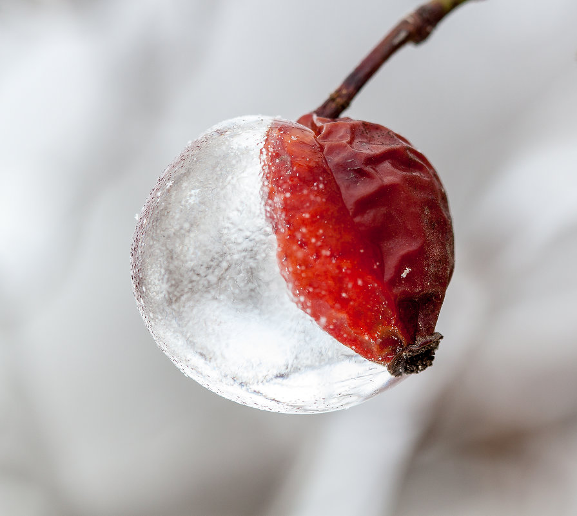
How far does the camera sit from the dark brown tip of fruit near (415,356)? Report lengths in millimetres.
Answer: 52 millimetres.
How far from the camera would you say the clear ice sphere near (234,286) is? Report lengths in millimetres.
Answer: 50 millimetres.
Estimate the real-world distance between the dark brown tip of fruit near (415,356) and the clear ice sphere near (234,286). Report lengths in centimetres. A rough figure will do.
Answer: 1 centimetre.
